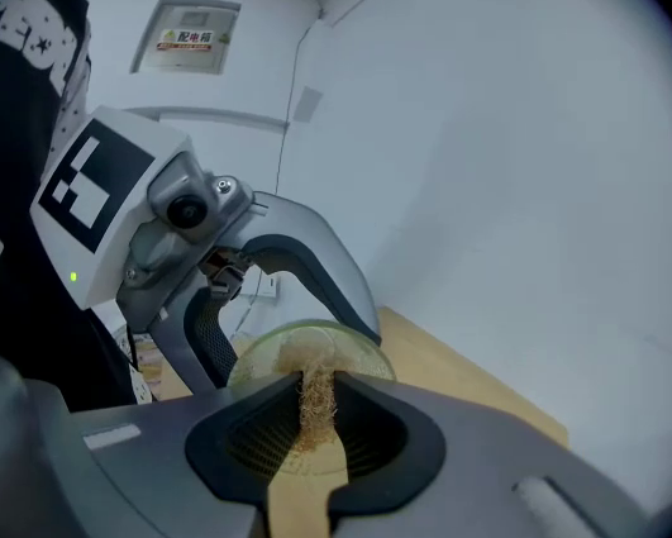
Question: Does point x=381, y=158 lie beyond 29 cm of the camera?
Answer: yep

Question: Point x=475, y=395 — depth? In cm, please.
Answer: It's roughly 31.2 cm from the lens.

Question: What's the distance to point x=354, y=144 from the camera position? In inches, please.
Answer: 26.6 in, roughly.

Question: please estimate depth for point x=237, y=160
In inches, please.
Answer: Its depth is about 33.4 in.

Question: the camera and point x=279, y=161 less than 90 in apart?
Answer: yep

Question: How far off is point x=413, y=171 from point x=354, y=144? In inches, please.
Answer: Somewhere around 11.7 in.

